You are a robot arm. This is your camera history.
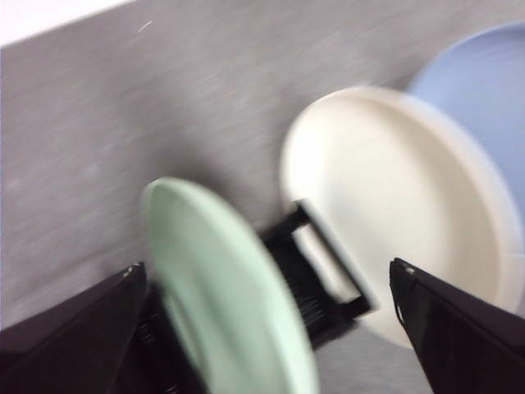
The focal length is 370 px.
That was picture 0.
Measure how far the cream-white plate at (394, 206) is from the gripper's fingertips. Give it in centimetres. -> 18.1 centimeters
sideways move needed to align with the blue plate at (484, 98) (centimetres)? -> Right: 19.4 centimeters
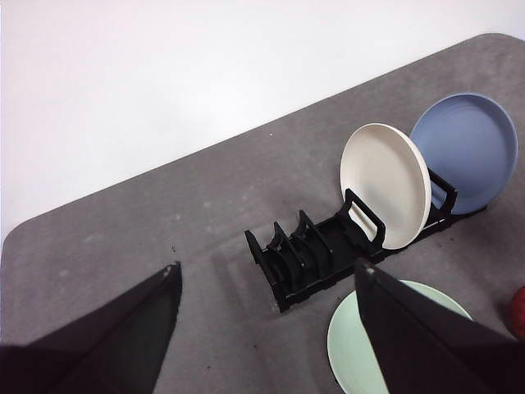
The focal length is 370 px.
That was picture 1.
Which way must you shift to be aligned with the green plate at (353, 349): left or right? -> Right
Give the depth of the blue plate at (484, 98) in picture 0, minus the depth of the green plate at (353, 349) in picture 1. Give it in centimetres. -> -18.4 centimeters
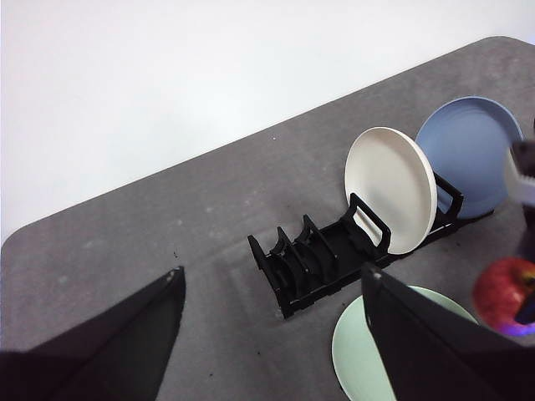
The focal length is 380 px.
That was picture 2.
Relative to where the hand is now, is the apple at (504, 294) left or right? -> Right
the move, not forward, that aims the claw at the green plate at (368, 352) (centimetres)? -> Right: 12.9 centimeters; down: 30.6 centimeters
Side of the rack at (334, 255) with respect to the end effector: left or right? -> Right
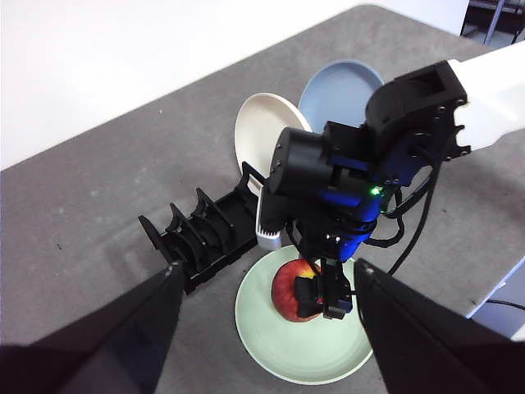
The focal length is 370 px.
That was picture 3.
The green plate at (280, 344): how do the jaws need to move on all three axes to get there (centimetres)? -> Right: 1.5 centimeters; down: 28.8 centimeters; forward: 28.6 centimeters
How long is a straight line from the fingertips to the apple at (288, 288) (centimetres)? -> 37.8 centimeters
